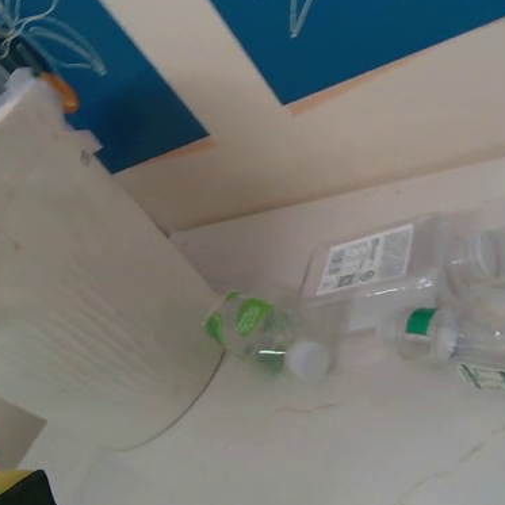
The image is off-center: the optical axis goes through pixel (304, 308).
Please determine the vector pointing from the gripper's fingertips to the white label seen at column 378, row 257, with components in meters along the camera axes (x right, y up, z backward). (0.061, 0.076, -0.356)
